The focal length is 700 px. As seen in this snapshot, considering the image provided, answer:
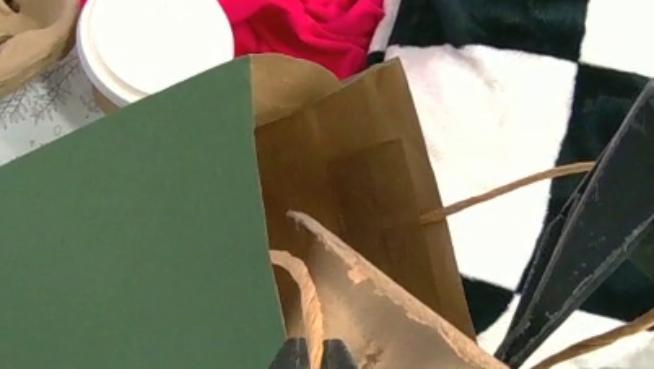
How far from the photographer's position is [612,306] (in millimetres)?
436

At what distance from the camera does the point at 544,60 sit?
438mm

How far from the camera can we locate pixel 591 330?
44.4cm

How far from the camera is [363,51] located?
0.526 m

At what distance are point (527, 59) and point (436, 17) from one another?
2.85 inches

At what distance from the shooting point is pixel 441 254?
0.797 ft

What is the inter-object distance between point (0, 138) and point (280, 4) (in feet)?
0.692

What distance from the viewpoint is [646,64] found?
43.3 centimetres

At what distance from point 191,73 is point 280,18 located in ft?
0.393

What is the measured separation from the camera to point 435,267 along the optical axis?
0.796 ft

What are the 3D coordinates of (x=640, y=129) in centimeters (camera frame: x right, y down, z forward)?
(7.4, -1.3, 16.7)

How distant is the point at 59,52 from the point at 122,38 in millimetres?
53

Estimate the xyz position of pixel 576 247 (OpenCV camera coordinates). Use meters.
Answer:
(0.068, 0.018, 0.191)

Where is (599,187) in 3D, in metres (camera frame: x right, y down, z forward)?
(0.071, 0.001, 0.183)

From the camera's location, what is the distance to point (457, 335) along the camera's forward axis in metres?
0.191

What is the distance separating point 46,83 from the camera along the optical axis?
482 mm
